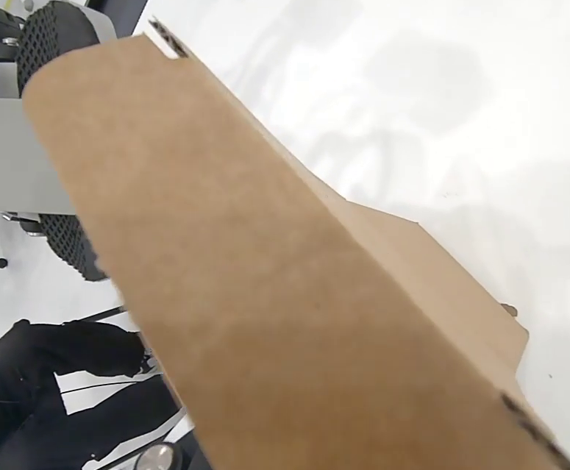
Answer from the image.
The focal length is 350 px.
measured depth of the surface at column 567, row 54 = 15.4 cm
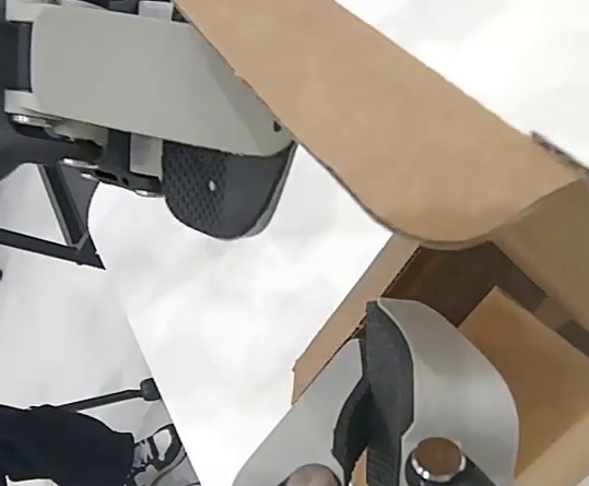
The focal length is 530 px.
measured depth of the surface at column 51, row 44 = 10.2 cm
